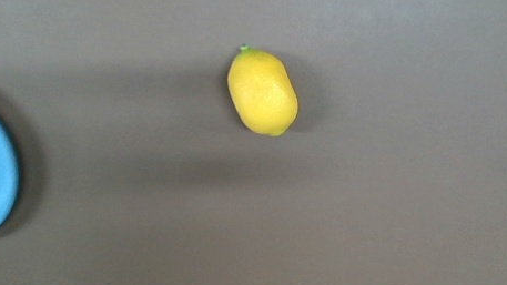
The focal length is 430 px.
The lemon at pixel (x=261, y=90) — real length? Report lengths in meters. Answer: 0.095 meters
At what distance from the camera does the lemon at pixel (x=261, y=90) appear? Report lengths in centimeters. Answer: 40.6 centimeters
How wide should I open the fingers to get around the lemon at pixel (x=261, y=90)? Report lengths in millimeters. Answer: 57 millimeters
